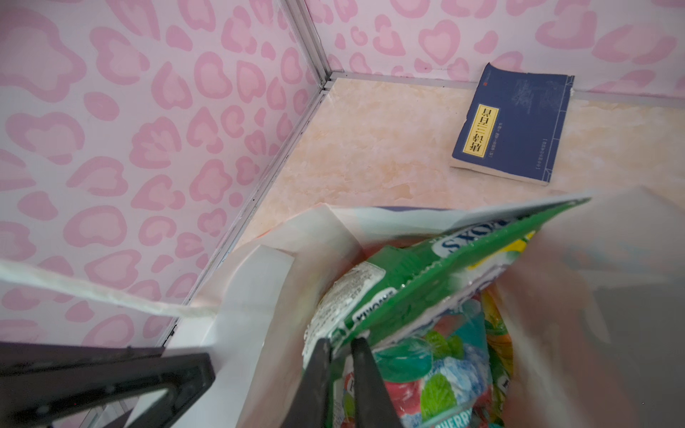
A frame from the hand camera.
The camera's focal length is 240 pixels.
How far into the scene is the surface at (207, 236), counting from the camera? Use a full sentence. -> Along the camera's viewing axis, the surface at (207, 236) is 0.528 m out.
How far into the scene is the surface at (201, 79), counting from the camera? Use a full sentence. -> Along the camera's viewing axis, the surface at (201, 79) is 0.425 m out.
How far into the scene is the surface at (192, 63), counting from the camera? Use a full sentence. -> Along the camera's viewing axis, the surface at (192, 63) is 0.406 m out.
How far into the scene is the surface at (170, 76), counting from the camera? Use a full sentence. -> Along the camera's viewing axis, the surface at (170, 76) is 0.389 m out.
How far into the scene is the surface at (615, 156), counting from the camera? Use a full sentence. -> Along the camera's viewing axis, the surface at (615, 156) is 0.316 m out.
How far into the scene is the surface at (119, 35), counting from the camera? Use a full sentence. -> Along the camera's viewing axis, the surface at (119, 35) is 0.329 m out.
